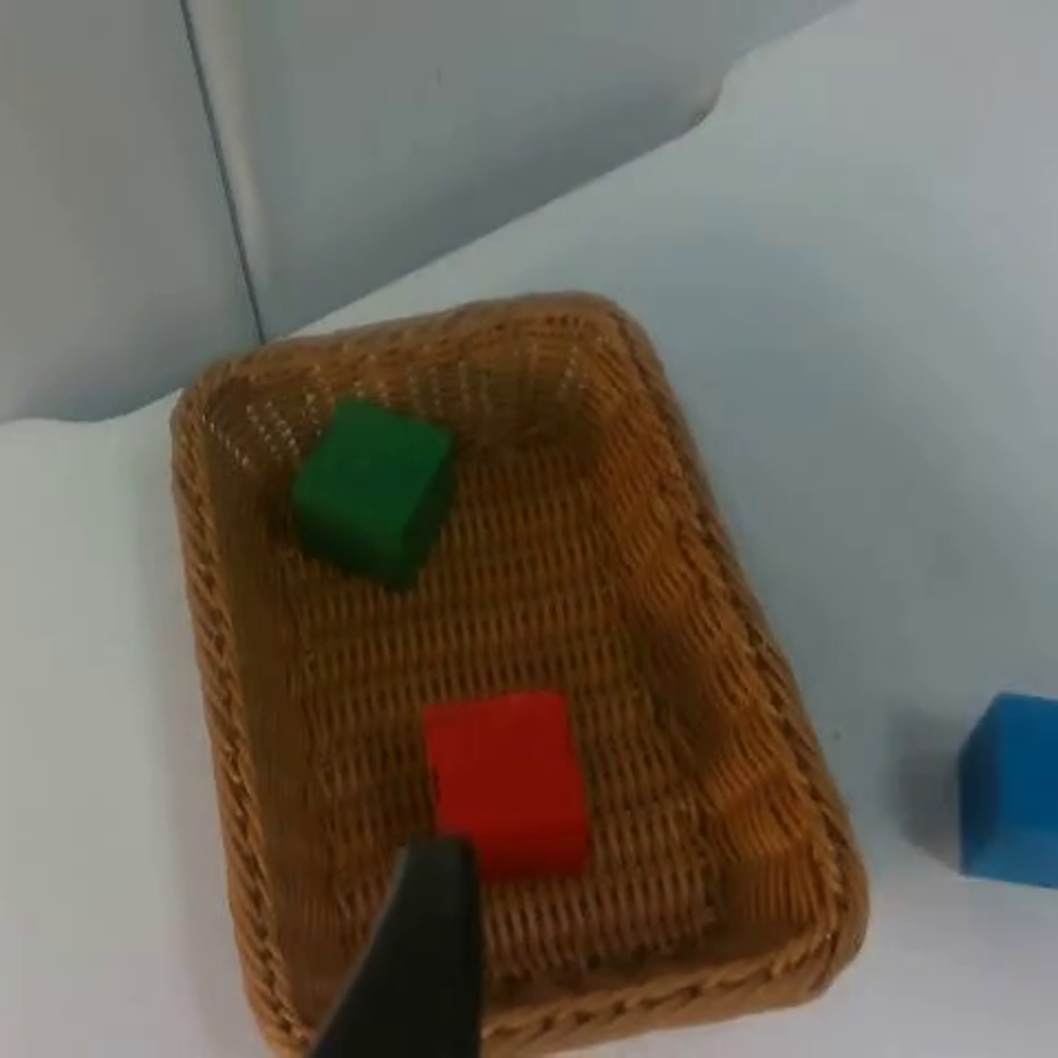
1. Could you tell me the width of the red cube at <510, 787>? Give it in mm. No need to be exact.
Around 48 millimetres, I'd say.
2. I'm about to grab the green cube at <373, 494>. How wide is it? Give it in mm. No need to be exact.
Best guess: 63 millimetres.
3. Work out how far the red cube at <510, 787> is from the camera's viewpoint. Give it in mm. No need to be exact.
Somewhere near 447 millimetres.
